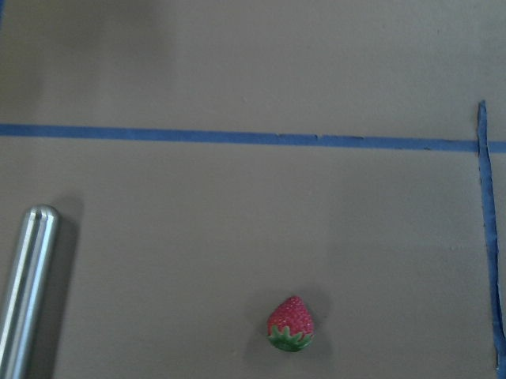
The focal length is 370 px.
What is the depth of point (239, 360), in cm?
25.8
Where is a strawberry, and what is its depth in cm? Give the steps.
Position in the image: (290, 323)
Edges: (278, 307), (302, 348)
Size in the image = √((302 − 278)² + (348 − 307)²) = 48 px
Real size ≈ 3.0 cm
Depth = focal length × real size / size in the image = 370 × 3.0 / 48 = 23.1 cm
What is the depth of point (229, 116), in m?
0.290
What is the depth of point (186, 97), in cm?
29.2
